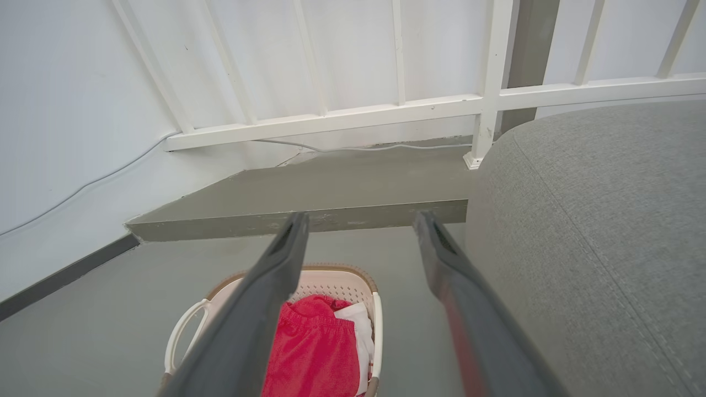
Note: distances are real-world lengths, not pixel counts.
How far is point column 495, row 61 from point column 61, row 141?
=> Approximately 1020 mm.
Is it point column 568, row 25 or point column 632, row 291 that's farther from the camera?
=> Point column 568, row 25, it's more distant.
Under 350 mm from the camera, point column 495, row 61?
=> No
How far apart, point to point, are point column 632, row 291 and point column 290, row 344?
=> Straight line: 403 mm.
